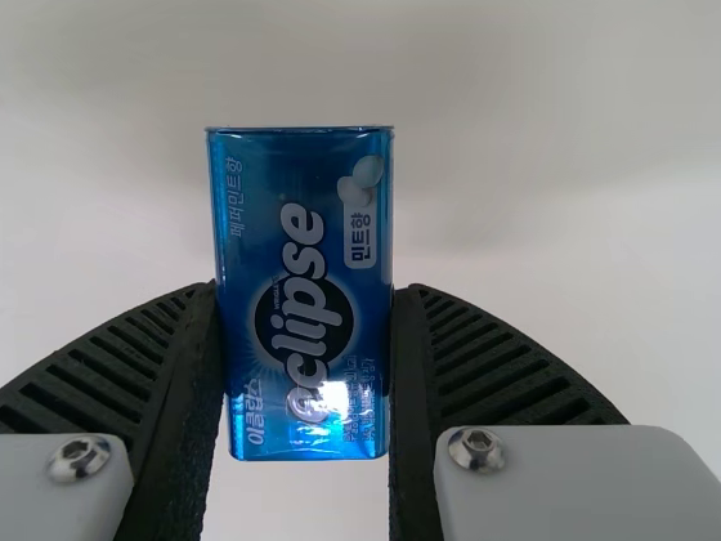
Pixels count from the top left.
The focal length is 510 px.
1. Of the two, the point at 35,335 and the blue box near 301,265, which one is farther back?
The point at 35,335.
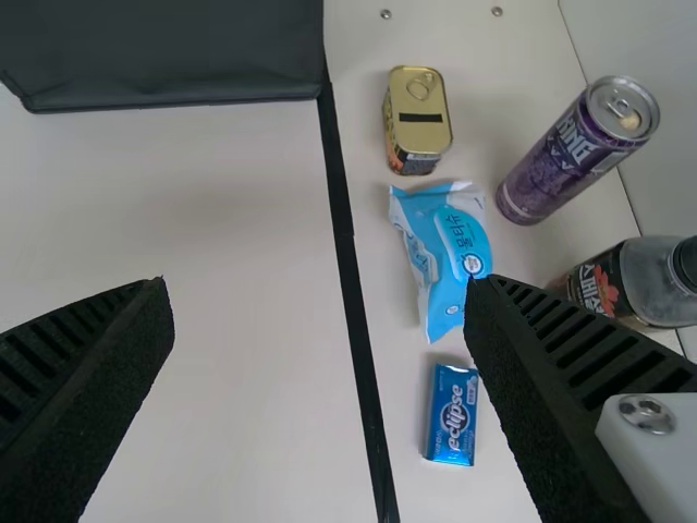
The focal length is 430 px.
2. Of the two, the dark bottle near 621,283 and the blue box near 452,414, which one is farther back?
The blue box.
